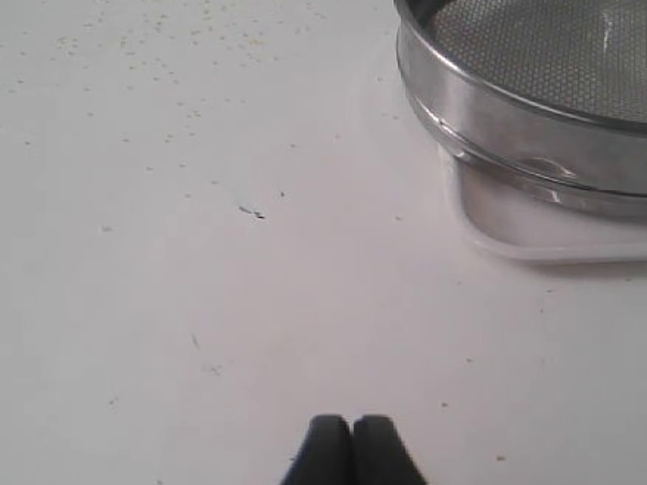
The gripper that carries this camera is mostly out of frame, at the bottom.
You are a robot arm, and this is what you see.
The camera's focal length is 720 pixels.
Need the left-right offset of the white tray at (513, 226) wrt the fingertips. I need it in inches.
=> right: 2.8
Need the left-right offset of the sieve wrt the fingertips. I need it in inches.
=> right: 5.1
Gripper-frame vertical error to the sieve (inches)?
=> up: 1.4
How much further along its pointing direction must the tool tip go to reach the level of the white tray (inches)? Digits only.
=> 7.6
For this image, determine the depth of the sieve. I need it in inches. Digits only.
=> 13.3
